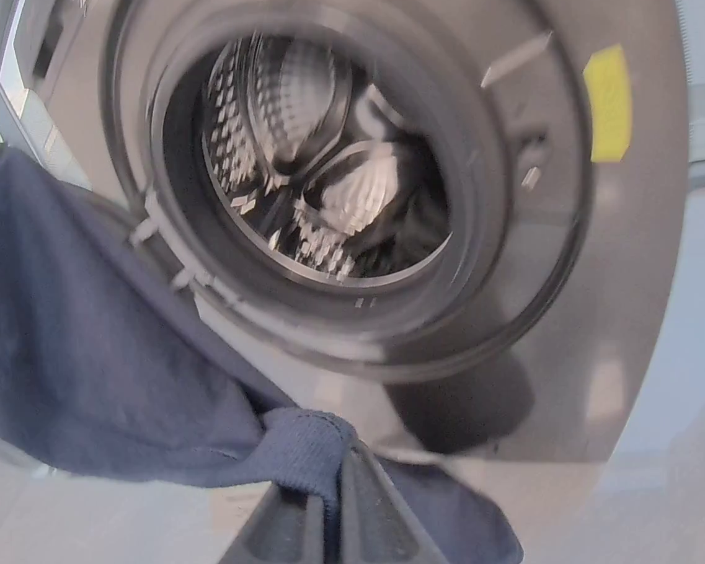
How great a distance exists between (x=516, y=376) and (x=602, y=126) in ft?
0.780

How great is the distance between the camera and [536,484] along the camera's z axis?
39.5 cm

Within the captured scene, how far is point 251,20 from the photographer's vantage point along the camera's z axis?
0.537 ft

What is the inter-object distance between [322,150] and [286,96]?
0.120 meters

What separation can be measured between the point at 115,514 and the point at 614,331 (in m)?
1.058

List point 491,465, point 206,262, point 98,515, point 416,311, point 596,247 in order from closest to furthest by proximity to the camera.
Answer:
point 596,247 < point 416,311 < point 206,262 < point 491,465 < point 98,515

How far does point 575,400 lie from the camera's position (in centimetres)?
29.3

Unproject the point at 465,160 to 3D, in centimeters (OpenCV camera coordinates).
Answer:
(7.2, -7.5, 18.9)

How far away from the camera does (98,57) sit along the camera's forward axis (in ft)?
0.682

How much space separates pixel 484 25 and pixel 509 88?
0.038 m

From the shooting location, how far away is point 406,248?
377mm

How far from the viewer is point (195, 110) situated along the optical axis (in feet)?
0.923

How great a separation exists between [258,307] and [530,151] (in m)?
0.331

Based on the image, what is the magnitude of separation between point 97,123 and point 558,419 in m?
0.623

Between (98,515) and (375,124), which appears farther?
(98,515)

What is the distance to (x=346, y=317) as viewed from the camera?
14.37 inches

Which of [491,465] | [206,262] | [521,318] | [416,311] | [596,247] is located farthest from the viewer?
[491,465]

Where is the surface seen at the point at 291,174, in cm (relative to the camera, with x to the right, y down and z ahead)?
(-11.9, -21.2, 60.6)

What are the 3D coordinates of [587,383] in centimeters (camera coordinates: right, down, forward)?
(23.0, 10.0, 27.1)

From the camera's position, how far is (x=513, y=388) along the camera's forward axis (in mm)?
313

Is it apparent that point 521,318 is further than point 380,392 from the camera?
No

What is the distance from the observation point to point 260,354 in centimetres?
46.4

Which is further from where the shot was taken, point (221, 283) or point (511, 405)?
point (221, 283)
